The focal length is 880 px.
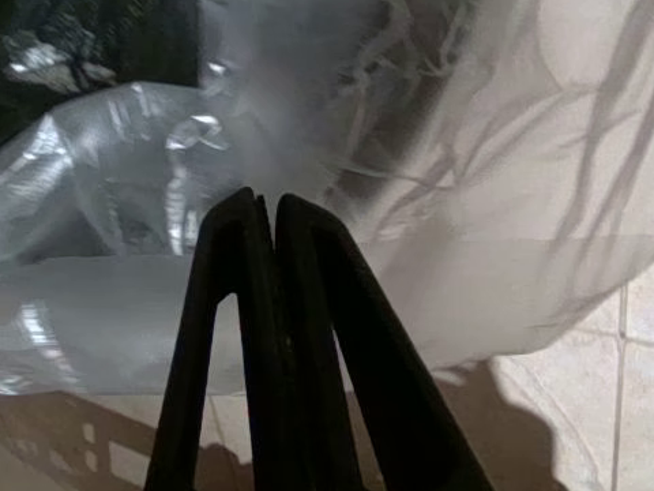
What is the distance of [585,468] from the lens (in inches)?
22.22

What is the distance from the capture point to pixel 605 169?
425mm

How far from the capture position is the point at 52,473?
3.040 ft

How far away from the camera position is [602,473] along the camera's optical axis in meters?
0.560

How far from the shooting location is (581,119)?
405 mm

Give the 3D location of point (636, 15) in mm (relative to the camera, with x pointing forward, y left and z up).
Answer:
(368, -121, 91)

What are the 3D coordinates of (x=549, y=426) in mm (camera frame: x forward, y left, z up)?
(557, -133, -111)

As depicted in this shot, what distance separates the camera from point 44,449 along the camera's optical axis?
90.8 centimetres

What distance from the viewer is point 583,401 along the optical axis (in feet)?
1.749

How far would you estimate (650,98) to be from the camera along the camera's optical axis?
0.393 m

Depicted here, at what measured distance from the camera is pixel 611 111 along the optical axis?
40.0 cm

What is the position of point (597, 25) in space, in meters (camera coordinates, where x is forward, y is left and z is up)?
(0.369, -0.106, 0.088)
